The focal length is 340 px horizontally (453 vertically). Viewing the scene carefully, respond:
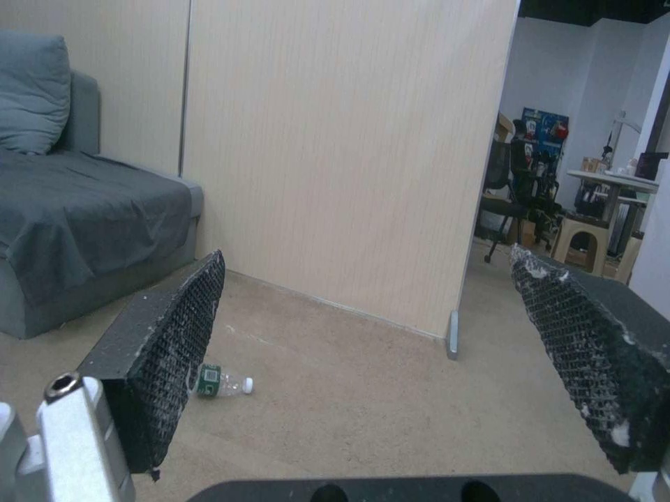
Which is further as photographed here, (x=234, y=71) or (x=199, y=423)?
(x=234, y=71)

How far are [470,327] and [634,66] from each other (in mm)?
5488

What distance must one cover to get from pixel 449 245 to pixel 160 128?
124.7 centimetres

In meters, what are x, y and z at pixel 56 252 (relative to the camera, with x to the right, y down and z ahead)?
(-0.684, -0.001, 0.829)

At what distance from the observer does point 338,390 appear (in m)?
0.94

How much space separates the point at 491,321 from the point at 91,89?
198.6cm

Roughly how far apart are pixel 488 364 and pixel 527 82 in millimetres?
5045

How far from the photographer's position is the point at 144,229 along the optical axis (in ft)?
3.70

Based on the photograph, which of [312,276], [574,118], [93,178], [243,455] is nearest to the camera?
[243,455]

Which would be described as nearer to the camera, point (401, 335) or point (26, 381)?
point (26, 381)

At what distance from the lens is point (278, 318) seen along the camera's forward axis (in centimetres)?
122.8

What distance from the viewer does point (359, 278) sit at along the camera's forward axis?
53.96 inches

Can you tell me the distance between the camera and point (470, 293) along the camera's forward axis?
6.466 feet

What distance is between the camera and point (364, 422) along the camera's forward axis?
84.8cm

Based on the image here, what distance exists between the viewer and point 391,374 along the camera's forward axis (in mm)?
1068

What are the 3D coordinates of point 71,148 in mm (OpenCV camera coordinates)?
(-1085, -320, 1390)

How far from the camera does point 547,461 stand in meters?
0.87

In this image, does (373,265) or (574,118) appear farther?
(574,118)

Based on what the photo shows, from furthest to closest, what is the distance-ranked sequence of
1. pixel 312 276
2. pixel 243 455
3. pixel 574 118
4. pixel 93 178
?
pixel 574 118, pixel 312 276, pixel 93 178, pixel 243 455

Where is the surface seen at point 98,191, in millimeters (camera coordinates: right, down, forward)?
(-711, -137, 1013)

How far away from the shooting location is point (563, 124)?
4.98 meters

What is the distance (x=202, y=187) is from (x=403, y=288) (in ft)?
2.97

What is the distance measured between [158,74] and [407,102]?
3.339 ft
